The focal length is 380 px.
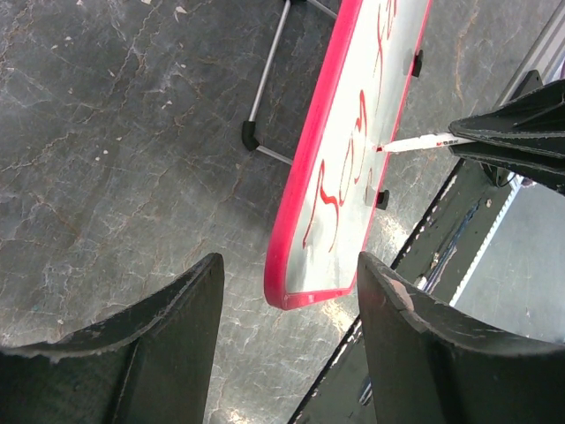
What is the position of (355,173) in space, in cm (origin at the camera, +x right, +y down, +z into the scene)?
(3.9, -2.0, 20.2)

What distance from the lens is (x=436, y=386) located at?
6.5 cm

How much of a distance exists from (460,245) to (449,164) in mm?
109

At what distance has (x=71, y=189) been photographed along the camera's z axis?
264 mm

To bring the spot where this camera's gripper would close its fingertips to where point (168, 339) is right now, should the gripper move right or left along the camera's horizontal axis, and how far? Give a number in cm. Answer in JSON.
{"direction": "left", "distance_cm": 2.7}

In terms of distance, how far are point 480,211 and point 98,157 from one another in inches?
18.92

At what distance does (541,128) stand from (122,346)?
0.271 m

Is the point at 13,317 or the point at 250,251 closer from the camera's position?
the point at 13,317

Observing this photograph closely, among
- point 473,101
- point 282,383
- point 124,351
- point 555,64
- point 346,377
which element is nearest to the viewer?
point 124,351

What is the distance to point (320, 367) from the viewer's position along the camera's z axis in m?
0.391

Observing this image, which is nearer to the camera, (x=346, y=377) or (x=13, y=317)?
(x=13, y=317)

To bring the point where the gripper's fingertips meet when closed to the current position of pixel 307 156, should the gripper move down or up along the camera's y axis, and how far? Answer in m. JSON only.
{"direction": "up", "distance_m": 0.036}

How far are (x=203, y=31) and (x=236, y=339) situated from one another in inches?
10.22

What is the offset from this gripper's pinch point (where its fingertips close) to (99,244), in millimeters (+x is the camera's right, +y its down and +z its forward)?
(-133, 4, 126)

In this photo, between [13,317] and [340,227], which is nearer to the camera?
[340,227]

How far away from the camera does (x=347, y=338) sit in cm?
41.0

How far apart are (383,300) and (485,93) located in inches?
20.48

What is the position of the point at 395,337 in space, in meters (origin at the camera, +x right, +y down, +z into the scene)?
(0.028, 0.031, 0.091)

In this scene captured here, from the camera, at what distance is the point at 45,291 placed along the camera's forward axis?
259 mm

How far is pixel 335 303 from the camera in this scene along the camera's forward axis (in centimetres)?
39.7

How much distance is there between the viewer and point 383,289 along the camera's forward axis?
0.103 m

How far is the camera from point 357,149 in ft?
0.631

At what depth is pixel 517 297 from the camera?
1.944 feet

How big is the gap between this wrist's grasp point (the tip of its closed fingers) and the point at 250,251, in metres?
0.194

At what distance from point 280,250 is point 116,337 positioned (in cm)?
5.4

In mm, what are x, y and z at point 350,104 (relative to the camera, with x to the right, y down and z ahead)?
(27, -42, 150)

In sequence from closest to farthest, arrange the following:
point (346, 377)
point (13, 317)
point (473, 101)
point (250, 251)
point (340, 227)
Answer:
point (340, 227) → point (13, 317) → point (250, 251) → point (346, 377) → point (473, 101)
